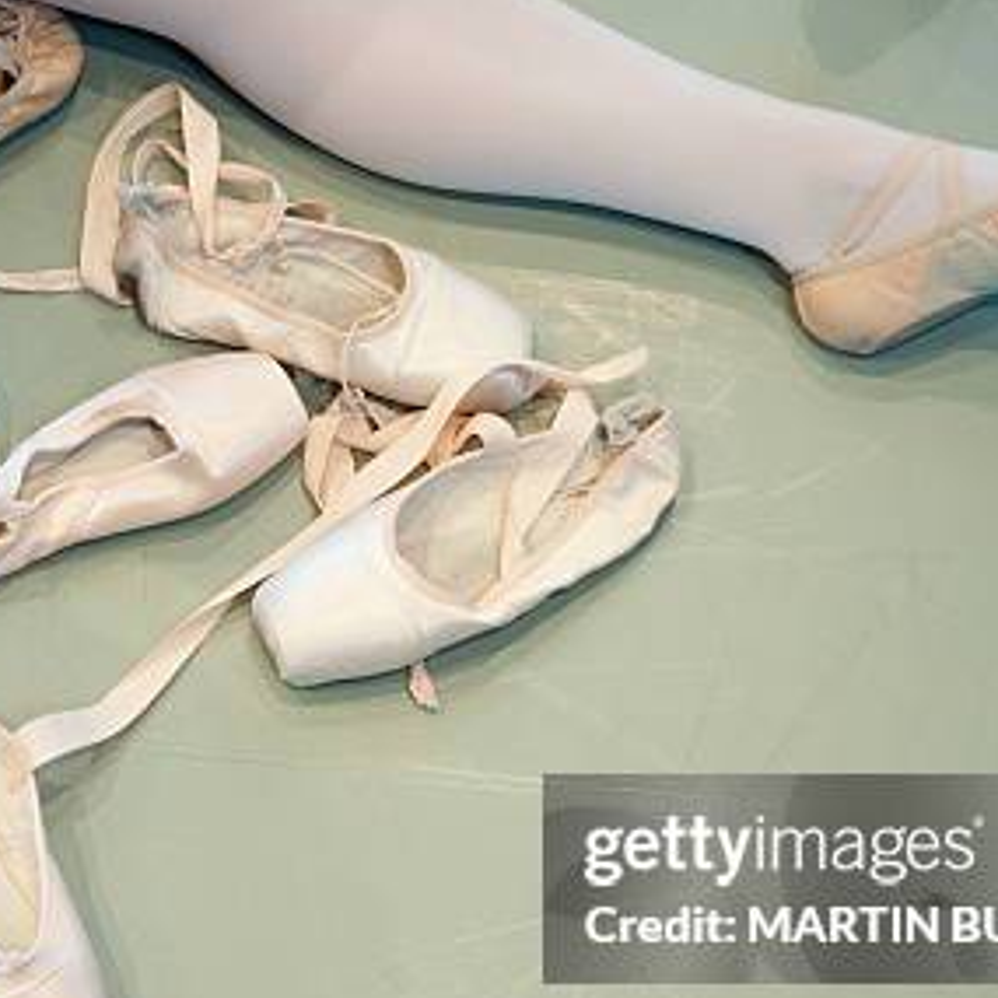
Compared to 0.5 ft, is the pointe shoe @ x=271, y=267 wider? Reply YES or NO.
NO
